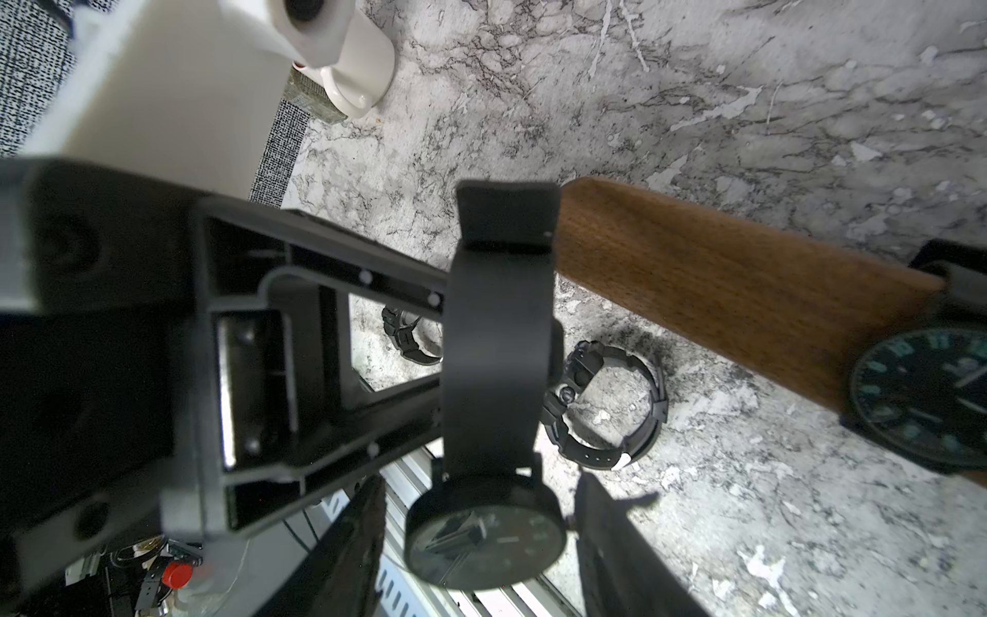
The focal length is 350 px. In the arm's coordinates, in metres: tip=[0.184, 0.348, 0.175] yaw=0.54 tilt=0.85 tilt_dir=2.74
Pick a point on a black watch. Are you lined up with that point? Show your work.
Black watch: at (591, 356)
Spot straight below the gripper: (621, 423)
Gap right in the image ≈ -0.005 m
Gap up in the image ≈ 0.039 m
Image right, in the arm's axes = (cos(yaw), sin(yaw)) = (cos(0.54), sin(0.54)) = (0.858, 0.514)
Image up, in the arm's axes = (-sin(yaw), cos(yaw)) = (-0.514, 0.858)
Move = gap right × image right + gap up × image up = -0.005 × (0.858, 0.514) + 0.039 × (-0.514, 0.858) = (-0.024, 0.031) m
Goal = tip + move = (0.184, 0.348) + (-0.024, 0.031) = (0.160, 0.379) m
Length of the move = √((-0.024)² + 0.031²) = 0.039 m
Lined up (within 0.02 m)? 0.039 ≥ 0.02, so no
